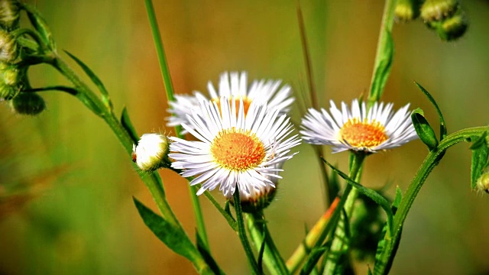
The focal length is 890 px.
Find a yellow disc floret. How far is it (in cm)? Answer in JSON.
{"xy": [238, 150], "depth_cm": 12.1}
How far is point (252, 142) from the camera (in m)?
0.124
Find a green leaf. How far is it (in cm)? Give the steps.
Pixel: (382, 69)
Opposite edges: (372, 102), (390, 31)
Apparent span = √((390 - 372)² + (102 - 31)²) = 73 px
Physical span ≈ 1.1 cm
Depth = focal length · physical span / apparent span = 890 · 1.1 / 73 = 13.4 cm
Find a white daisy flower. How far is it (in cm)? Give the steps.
Pixel: (233, 146)
Opposite edges: (169, 155), (299, 138)
Apparent span = √((299 - 169)² + (155 - 138)²) = 131 px
Physical span ≈ 1.8 cm
Depth = focal length · physical span / apparent span = 890 · 1.8 / 131 = 12.2 cm
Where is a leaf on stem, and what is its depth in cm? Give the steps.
Pixel: (367, 193)
Opposite edges: (322, 159), (393, 215)
Apparent span = √((393 - 322)² + (215 - 159)²) = 90 px
Physical span ≈ 1.1 cm
Depth = focal length · physical span / apparent span = 890 · 1.1 / 90 = 10.9 cm
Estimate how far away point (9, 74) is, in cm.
12.3
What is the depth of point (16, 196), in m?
0.178
